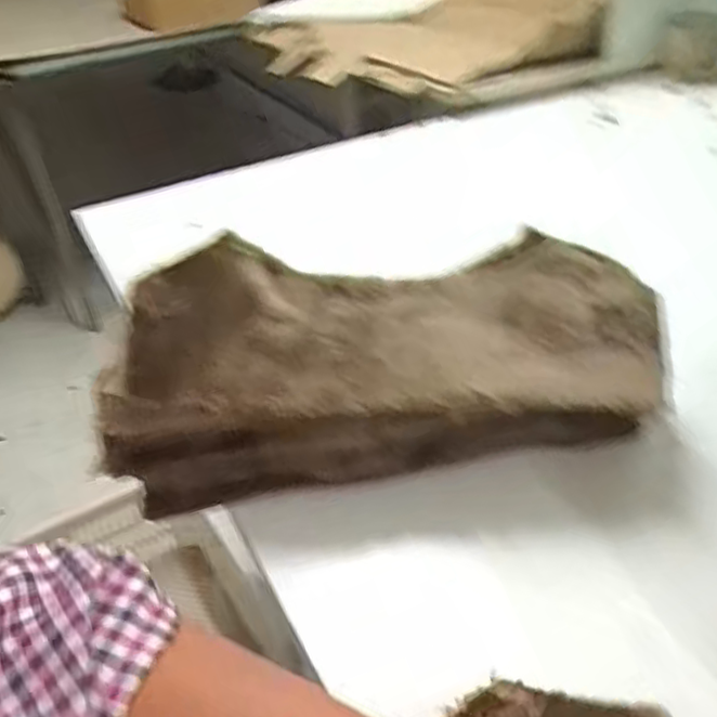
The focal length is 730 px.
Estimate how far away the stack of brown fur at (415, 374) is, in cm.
49.1
